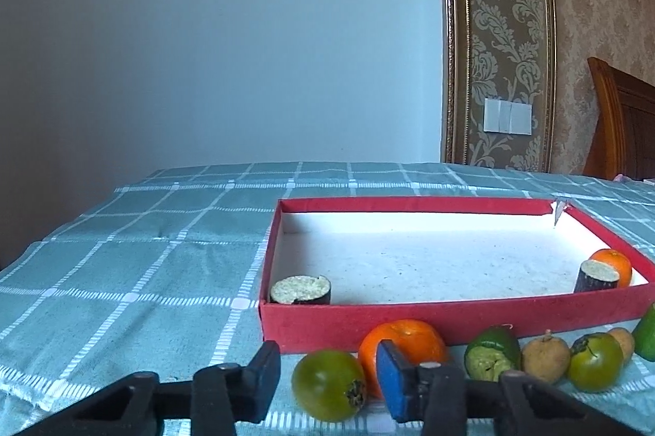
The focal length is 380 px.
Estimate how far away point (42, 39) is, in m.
0.616
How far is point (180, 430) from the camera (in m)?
0.157
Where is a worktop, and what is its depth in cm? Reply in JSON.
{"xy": [134, 260], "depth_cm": 32.3}
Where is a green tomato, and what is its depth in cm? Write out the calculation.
Position in the image: (329, 391)
Endpoints: (292, 391), (365, 381)
Span in pixels = sqrt((365 - 292)**2 + (391 - 381)**2) = 74 px
Physical span ~ 3.2 cm
Depth = focal length * physical span / span in pixels = 380 * 3.2 / 74 = 16.4 cm
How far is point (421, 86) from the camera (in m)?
0.876
